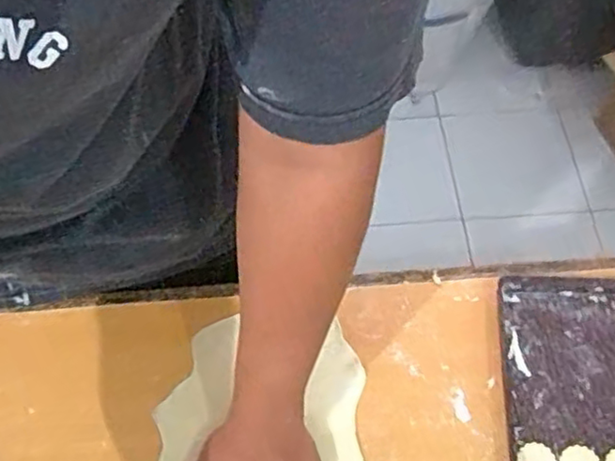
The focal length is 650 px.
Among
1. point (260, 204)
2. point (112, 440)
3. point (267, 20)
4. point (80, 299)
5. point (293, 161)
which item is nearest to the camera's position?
point (267, 20)

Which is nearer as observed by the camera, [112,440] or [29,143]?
[29,143]

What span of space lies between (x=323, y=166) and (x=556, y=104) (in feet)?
4.83

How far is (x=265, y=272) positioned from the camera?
0.44 metres

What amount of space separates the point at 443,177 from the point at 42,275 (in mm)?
1184

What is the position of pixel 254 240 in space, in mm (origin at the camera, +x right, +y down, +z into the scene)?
(-35, 8, 433)

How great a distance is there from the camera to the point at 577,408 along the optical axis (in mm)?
560

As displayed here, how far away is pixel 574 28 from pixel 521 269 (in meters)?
1.19

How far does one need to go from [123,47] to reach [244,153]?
129mm

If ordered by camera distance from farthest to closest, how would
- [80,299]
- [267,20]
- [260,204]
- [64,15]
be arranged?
[80,299], [260,204], [267,20], [64,15]

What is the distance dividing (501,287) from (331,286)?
25.4cm

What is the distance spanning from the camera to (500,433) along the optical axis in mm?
550

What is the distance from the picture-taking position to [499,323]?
1.969ft

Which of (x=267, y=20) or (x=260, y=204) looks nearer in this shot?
(x=267, y=20)

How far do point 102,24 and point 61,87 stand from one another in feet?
0.12

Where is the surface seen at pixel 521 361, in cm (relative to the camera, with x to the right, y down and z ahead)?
(19.3, 11.9, 58.0)

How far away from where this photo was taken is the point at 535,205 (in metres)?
1.70

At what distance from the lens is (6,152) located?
31.1cm

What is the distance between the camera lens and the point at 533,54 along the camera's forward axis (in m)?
1.70

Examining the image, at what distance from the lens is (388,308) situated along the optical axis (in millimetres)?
606

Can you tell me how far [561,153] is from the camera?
166.4 centimetres

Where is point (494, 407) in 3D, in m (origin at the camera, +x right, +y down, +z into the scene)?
(0.164, 0.158, 0.562)

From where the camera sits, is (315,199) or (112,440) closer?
(315,199)
